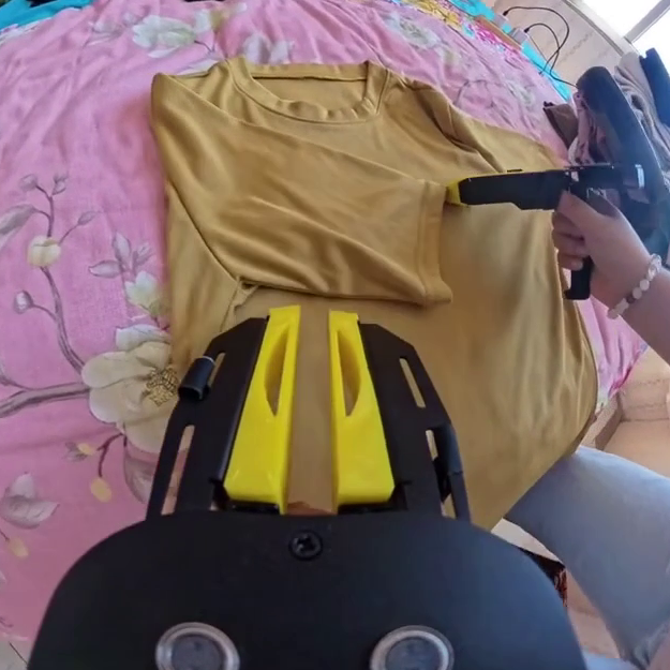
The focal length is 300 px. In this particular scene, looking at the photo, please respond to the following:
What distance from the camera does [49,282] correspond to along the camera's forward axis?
146 millimetres

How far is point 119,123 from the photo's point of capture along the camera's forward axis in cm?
18.3

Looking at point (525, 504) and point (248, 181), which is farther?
point (525, 504)

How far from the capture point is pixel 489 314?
27.0 cm

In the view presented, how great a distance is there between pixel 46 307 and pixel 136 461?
11.9 centimetres

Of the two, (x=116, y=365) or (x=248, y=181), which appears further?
(x=248, y=181)

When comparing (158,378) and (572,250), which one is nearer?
(158,378)

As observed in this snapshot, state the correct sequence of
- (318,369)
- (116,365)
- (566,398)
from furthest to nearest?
(566,398) > (318,369) > (116,365)

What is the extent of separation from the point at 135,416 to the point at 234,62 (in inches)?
14.01

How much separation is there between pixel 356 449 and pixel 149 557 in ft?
0.172

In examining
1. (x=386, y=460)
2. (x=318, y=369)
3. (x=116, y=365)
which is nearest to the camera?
(x=386, y=460)

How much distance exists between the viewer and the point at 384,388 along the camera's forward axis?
0.290ft

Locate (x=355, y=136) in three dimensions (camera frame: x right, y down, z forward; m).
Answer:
(0.024, -0.205, 0.272)

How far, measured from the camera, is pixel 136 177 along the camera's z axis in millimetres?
184

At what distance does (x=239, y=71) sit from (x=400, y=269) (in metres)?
0.275

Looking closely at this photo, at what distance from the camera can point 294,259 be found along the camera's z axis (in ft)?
0.703

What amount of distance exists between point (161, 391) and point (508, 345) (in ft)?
0.979

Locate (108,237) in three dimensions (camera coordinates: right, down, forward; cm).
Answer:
(-15.9, -6.6, 16.8)

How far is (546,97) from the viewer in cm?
51.7

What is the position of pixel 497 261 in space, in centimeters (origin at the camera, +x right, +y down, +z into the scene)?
(17.3, -7.5, 28.8)

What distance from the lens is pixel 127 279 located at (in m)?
0.169

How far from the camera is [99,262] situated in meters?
0.162

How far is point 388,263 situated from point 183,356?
16.5 cm
